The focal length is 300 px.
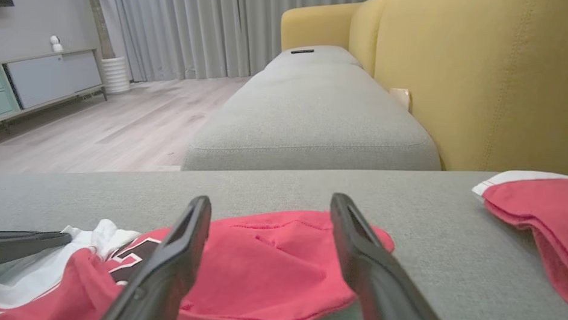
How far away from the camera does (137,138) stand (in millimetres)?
1770

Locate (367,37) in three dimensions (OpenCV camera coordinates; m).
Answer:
(0.442, -0.656, 1.654)

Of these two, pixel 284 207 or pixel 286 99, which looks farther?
pixel 286 99

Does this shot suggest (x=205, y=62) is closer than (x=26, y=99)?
No

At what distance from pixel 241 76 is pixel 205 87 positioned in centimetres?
73.1

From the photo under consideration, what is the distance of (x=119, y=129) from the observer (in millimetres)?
1964

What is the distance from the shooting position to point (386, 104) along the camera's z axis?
791 mm

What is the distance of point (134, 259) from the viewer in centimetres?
18.0

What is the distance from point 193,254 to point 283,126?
23.29 inches

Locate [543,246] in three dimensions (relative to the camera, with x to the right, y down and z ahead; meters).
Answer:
(0.193, 0.064, 0.220)

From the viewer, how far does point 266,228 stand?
0.248 meters

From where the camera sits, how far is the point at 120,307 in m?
0.061

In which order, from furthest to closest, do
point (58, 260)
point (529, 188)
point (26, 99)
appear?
point (26, 99), point (529, 188), point (58, 260)

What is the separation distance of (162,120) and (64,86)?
1036 mm

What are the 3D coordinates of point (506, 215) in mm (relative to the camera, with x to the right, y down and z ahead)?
(194, 49, 263)

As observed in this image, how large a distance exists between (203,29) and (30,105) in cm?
215.1

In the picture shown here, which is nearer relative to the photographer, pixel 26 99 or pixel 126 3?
pixel 26 99

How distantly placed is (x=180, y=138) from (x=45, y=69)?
140.9 cm

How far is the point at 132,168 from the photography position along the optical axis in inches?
53.61

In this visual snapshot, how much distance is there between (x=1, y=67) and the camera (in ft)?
6.039

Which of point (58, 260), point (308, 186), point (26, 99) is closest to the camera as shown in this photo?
point (58, 260)

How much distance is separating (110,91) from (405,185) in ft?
11.582

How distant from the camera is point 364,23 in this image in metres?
1.852
